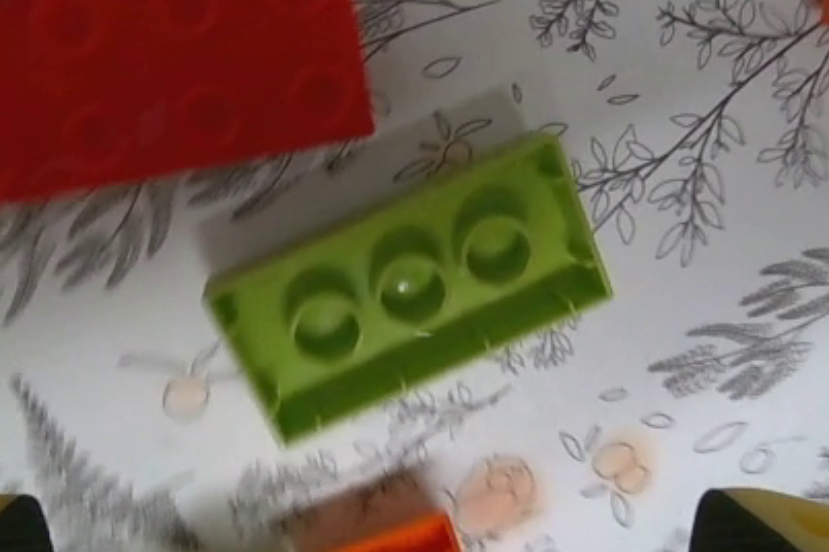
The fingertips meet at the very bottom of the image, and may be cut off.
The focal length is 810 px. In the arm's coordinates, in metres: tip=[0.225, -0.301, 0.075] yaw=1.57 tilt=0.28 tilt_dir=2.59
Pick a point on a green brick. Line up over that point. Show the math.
Green brick: at (481, 256)
Where the gripper would land: (325, 377)
Gap right in the picture: about 0.028 m
Gap up in the picture: about 0.020 m
Picture right, in the arm's axes = (cos(yaw), sin(yaw)) = (cos(1.57), sin(1.57)) = (0.001, 1.000)
Picture up, in the arm's axes = (-sin(yaw), cos(yaw)) = (-1.000, 0.001)
Move = gap right * picture right + gap up * picture up = 0.028 * (0.001, 1.000) + 0.020 * (-1.000, 0.001) = (-0.020, 0.028) m
New position = tip + move = (0.225, -0.301) + (-0.020, 0.028) = (0.205, -0.273) m
Distance to move = sqrt((-0.020)^2 + 0.028^2) = 0.034 m
Already lined up (within 0.02 m)? 0.034 >= 0.02, so no
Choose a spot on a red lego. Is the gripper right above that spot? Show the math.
Red lego: at (192, 58)
Where the gripper would land: (325, 377)
Gap right in the picture: about -0.019 m
Gap up in the picture: about 0.054 m
Picture right, in the arm's axes = (cos(yaw), sin(yaw)) = (cos(1.57), sin(1.57)) = (0.001, 1.000)
Picture up, in the arm's axes = (-sin(yaw), cos(yaw)) = (-1.000, 0.001)
Move = gap right * picture right + gap up * picture up = -0.019 * (0.001, 1.000) + 0.054 * (-1.000, 0.001) = (-0.054, -0.019) m
New position = tip + move = (0.225, -0.301) + (-0.054, -0.019) = (0.171, -0.320) m
Distance to move = sqrt((-0.054)^2 + (-0.019)^2) = 0.057 m
Lined up (within 0.02 m)? 0.057 >= 0.02, so no
